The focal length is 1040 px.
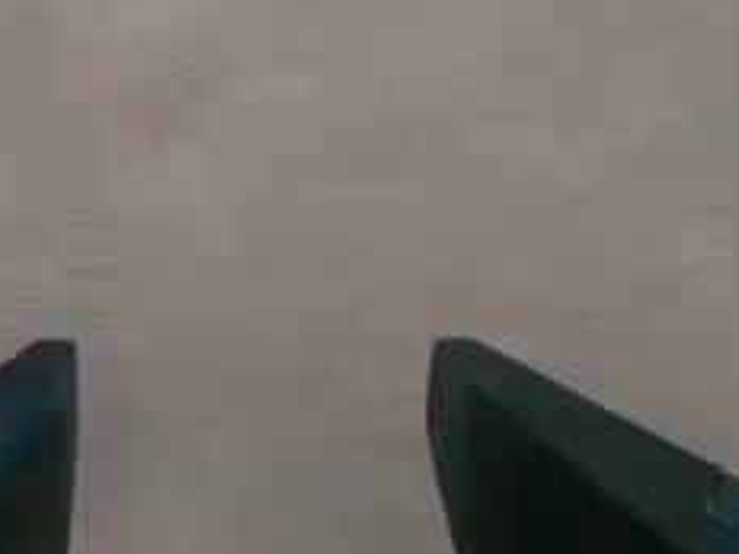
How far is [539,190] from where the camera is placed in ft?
0.508

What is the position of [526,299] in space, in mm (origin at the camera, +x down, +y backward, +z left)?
(3, -151, -21)

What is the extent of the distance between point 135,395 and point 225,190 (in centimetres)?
3.2

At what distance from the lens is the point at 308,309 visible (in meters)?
0.146

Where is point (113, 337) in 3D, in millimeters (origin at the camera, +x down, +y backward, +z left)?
(9, -142, 36)

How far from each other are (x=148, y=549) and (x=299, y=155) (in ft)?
0.193

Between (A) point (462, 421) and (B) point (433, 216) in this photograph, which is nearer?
(A) point (462, 421)

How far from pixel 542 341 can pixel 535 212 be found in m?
0.018

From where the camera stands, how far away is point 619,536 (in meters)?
0.077

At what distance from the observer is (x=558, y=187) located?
0.155m

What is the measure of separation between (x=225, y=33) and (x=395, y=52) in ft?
0.084

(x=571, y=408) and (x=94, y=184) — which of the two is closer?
(x=571, y=408)

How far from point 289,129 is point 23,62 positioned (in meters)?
0.041

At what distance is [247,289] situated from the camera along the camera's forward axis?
0.146m

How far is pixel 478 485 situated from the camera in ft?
0.321

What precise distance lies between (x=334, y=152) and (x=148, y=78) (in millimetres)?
30

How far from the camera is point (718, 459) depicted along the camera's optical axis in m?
0.150

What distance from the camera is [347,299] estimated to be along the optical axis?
0.147 m

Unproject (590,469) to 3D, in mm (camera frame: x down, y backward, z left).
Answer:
(14, -81, -15)

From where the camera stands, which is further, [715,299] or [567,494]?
[715,299]

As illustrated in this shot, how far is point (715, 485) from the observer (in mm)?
79
